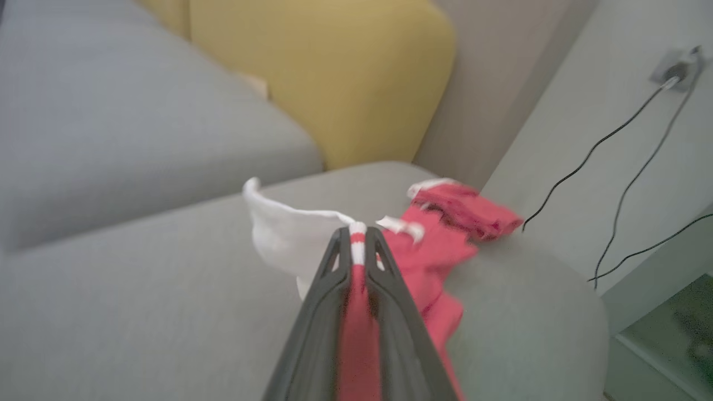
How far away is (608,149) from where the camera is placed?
28.23 inches

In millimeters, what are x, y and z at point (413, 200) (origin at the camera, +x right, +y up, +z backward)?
(90, 18, -429)

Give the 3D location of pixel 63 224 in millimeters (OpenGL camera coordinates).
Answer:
(-404, -17, -356)

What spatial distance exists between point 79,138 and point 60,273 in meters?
0.293

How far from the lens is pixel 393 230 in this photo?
1.039 feet

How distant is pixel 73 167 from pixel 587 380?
0.720 m

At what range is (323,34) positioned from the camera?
64.1 cm

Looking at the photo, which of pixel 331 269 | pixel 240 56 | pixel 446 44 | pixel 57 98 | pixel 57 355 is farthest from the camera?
pixel 240 56

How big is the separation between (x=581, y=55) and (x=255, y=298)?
100.2 centimetres

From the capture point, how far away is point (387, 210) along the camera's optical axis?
0.429 m

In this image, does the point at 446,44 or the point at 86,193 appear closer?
the point at 86,193

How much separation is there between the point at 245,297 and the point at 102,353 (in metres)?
0.102

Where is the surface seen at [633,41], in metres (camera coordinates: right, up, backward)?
(0.704, 0.434, -0.640)

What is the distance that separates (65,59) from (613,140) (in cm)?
137.0

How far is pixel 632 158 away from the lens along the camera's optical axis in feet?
2.240

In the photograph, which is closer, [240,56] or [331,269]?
[331,269]

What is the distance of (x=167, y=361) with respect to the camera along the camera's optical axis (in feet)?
0.616

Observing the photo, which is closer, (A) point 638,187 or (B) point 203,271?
(B) point 203,271

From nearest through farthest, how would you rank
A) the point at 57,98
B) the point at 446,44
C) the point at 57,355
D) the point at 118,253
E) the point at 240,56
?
the point at 57,355, the point at 118,253, the point at 57,98, the point at 446,44, the point at 240,56

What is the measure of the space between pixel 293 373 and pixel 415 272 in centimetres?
21.8

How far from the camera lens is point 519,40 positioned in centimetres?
63.1

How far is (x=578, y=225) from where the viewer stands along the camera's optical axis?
80.8 cm

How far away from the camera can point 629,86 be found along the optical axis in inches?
25.97
